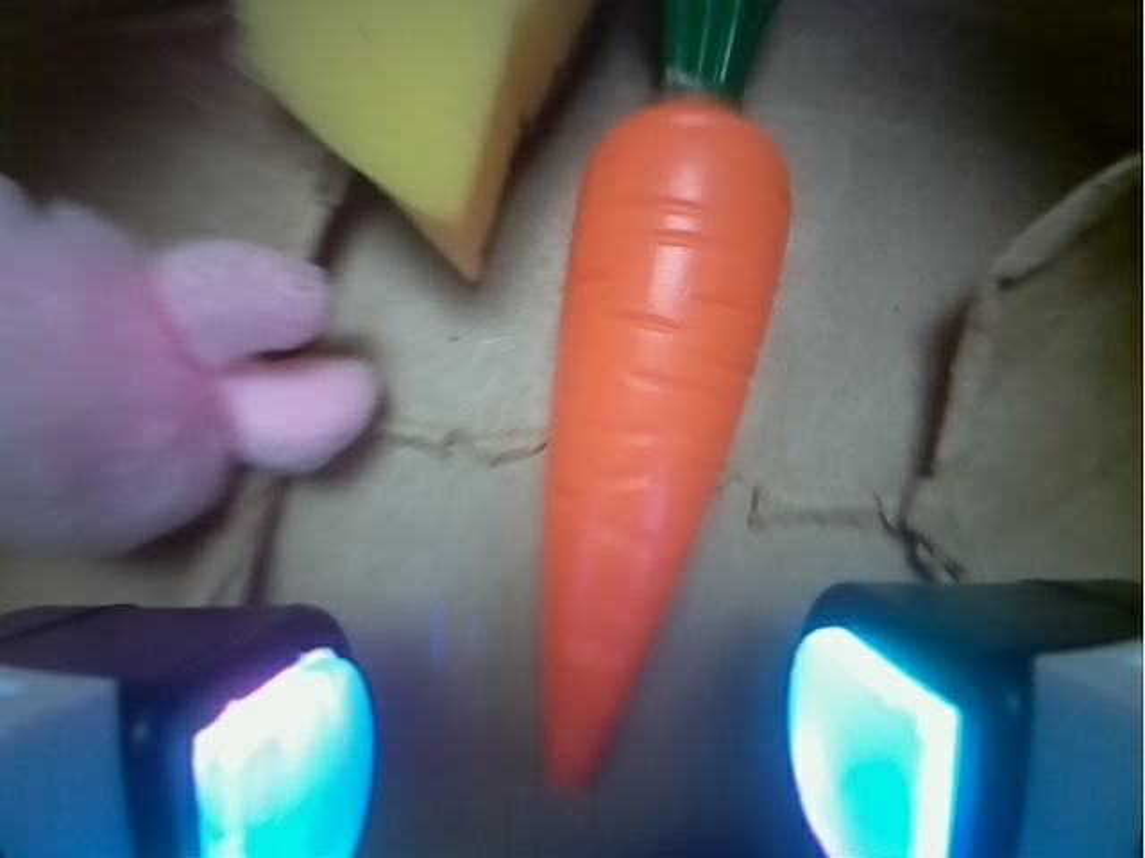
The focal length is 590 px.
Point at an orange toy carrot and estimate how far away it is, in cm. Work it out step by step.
Pixel: (686, 192)
Edges: (556, 377), (742, 408)
Span in pixels = sqrt((742 - 556)**2 + (408 - 377)**2) = 189 px
True span ~ 2.5 cm
Depth = focal length * true span / span in pixels = 590 * 2.5 / 189 = 7.8 cm
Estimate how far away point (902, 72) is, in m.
0.091
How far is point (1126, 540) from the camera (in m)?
0.089
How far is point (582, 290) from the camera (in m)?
0.078
